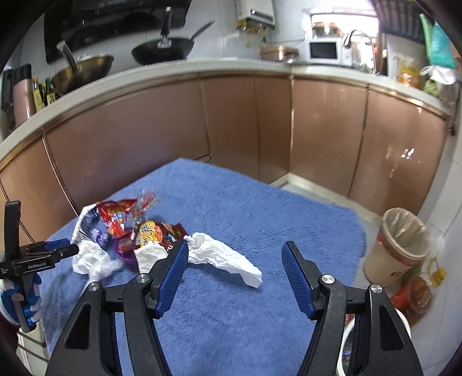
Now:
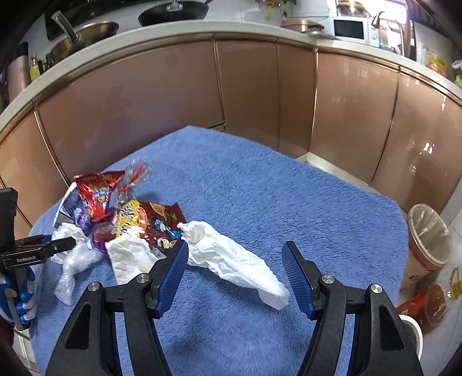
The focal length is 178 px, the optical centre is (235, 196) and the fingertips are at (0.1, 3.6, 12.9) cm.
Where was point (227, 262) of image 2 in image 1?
[220, 255]
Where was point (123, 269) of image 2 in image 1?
[146, 269]
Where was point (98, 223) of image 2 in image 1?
[119, 239]
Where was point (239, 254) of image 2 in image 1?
[227, 251]
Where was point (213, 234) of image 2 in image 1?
[210, 239]
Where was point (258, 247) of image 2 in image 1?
[241, 250]
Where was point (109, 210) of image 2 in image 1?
[126, 229]
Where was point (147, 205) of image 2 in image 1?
[160, 224]
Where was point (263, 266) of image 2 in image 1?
[243, 257]
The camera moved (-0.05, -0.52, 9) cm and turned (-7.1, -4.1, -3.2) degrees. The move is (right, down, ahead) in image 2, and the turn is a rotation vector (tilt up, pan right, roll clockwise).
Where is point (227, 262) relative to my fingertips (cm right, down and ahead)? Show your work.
In image 1: (220, 255)
Lens distortion: small
Corrected for the turn = (220, 255) rotated by (7.1, 4.1, 3.2) degrees = (231, 231)
Shift in y = 231 − 262 = -31 px
Pixels from centre = 231 − 196 = 35 px
Depth = (focal length × move down − pixels from centre × move ahead) / shift = (178 × (-0.52) − 35 × 9) / (-31) = (-92.56 − 315) / (-31) = -407.56 / (-31) = 13.1 cm
Right of the camera ≈ -0.6 cm
Down from the camera ≈ 5.1 cm
From the fingertips = (right, down, depth) − fingertips = (-0.6, 5.1, 13.1) − (0.1, 3.6, 12.9) = (-0.7, 1.5, 0.2) cm
If I closed now, would that point be between the fingertips? maybe
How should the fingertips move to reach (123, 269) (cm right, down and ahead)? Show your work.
In image 1: (146, 269)
Lens distortion: too large to triangulate
Depth by eye ≈ 13.9 cm
Right of the camera ≈ -10.9 cm
Down from the camera ≈ 7.1 cm
From the fingertips = (right, down, depth) − fingertips = (-10.9, 7.1, 13.9) − (0.1, 3.6, 12.9) = (-11.0, 3.5, 1.0) cm
If I closed now, would that point be between the fingertips? no
